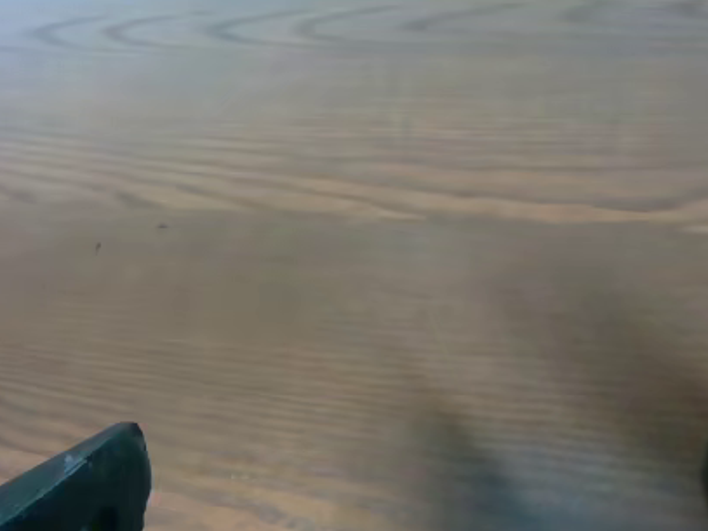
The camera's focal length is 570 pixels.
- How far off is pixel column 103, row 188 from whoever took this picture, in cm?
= 39.6
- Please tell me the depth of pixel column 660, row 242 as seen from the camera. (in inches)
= 10.9
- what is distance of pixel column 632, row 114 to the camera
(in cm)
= 35.1
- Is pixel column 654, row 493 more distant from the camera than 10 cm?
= Yes
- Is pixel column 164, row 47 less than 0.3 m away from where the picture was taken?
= No
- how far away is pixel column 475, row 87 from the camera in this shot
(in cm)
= 40.2
